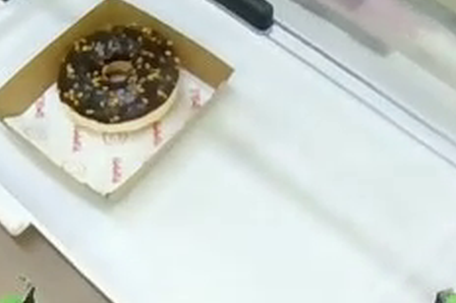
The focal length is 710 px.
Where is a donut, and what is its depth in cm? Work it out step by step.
Location: (122, 69)
Endpoints: (57, 79), (177, 79)
Apparent size = 177 - 57 = 120 px
Real size ≈ 9.2 cm
Distance from the camera = focal length × real size / apparent size = 710 × 9.2 / 120 = 54.4 cm
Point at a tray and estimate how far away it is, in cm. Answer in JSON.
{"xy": [274, 280], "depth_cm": 46.8}
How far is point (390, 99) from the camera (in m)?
0.335
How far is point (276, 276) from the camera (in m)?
0.469
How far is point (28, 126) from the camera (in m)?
0.530
